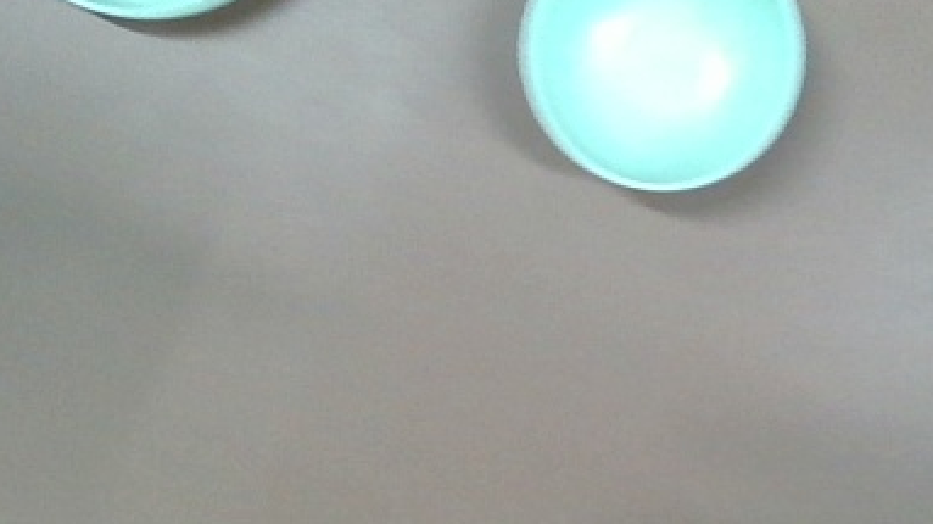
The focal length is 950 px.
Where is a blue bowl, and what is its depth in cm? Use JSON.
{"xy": [663, 47], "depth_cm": 50.5}
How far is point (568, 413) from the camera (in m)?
0.53
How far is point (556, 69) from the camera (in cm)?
48.3
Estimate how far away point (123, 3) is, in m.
0.50
